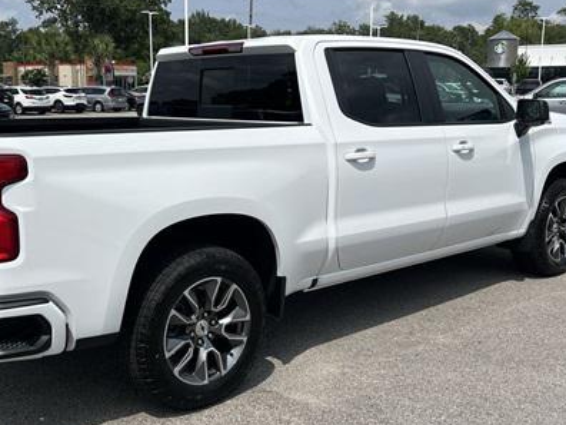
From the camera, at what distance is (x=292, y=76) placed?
419 cm

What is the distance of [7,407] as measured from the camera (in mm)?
3549

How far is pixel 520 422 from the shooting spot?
11.7ft

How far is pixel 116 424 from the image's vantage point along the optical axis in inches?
135

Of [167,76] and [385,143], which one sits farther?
[167,76]

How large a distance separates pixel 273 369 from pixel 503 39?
85.2 feet

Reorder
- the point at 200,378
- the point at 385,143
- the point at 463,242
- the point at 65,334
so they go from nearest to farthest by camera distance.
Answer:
the point at 65,334 < the point at 200,378 < the point at 385,143 < the point at 463,242

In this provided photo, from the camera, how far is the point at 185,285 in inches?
133

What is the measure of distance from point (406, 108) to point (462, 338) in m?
1.50

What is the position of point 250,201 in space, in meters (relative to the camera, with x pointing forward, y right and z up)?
(3.58, -0.16, 0.06)

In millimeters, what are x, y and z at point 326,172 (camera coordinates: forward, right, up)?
(3951, 234, 219)

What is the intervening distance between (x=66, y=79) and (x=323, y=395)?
76.7 meters

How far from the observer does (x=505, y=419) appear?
3586 mm

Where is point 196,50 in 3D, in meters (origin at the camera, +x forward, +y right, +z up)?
(4.78, -0.58, 1.08)

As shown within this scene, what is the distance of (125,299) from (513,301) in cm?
336

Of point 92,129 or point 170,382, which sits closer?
point 170,382

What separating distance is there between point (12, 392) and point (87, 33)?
63384 millimetres

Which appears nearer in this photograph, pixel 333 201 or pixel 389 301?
pixel 333 201

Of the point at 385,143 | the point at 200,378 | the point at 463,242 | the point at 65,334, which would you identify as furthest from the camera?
the point at 463,242

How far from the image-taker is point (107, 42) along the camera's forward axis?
199ft

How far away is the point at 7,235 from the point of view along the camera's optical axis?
2787 mm

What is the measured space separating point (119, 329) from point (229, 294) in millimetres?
624

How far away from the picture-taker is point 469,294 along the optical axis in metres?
5.66
